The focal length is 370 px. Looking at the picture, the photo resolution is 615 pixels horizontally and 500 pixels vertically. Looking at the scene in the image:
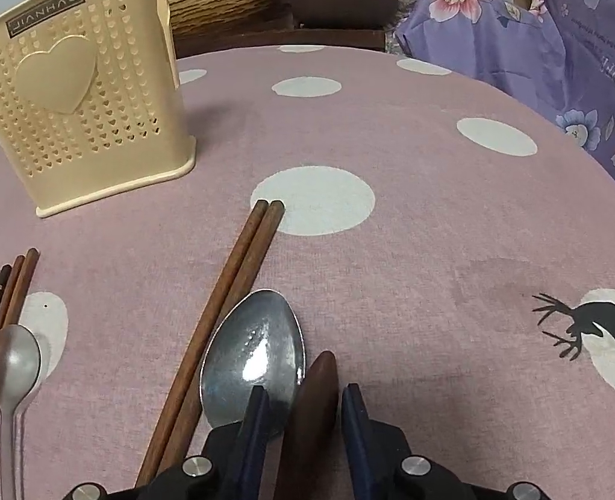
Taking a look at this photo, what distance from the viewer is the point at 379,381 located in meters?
0.130

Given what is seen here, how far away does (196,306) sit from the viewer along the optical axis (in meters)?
0.160

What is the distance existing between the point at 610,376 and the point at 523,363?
0.049 metres

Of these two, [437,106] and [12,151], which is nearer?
[12,151]

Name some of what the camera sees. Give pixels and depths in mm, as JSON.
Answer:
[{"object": "cream perforated utensil basket", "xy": [81, 94], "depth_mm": 184}, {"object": "wooden-handled knife", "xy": [312, 426], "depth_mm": 109}, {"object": "large steel spoon", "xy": [253, 347], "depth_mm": 125}]

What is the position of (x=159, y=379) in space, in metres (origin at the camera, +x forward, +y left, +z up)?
(0.134, 0.060, -0.050)

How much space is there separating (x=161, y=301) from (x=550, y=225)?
221 mm

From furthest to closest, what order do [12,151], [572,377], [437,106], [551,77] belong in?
[551,77] → [437,106] → [12,151] → [572,377]

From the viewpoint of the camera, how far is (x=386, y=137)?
0.267m

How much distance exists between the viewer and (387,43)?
2.102 feet

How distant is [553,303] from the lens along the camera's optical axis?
15.0 cm

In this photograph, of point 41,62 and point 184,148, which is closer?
point 41,62

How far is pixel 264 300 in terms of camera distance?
13.6cm

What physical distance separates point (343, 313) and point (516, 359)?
0.253 feet

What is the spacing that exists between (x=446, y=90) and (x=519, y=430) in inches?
13.71

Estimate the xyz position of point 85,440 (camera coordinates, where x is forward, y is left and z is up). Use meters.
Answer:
(0.113, 0.089, -0.072)

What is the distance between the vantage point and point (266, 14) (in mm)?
735

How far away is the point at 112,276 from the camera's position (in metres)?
0.178
